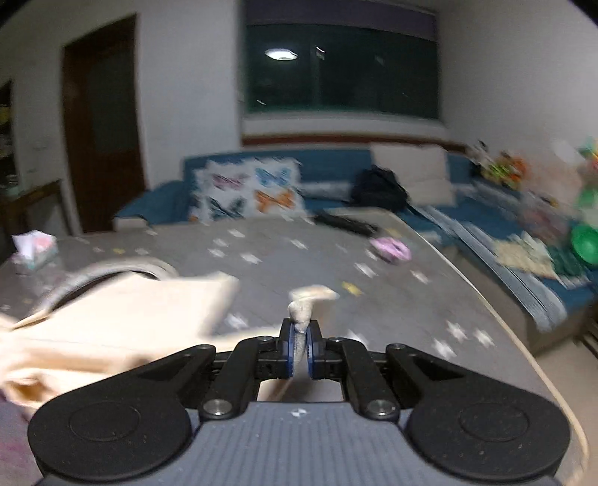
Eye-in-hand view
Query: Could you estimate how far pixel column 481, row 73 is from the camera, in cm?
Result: 163.6 cm.
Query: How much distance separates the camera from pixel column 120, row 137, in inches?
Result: 72.7 in.
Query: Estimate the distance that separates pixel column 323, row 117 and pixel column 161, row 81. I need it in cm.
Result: 142.3 cm.
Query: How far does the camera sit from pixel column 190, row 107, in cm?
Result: 172.5 cm.
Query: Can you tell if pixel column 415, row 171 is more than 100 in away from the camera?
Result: No.
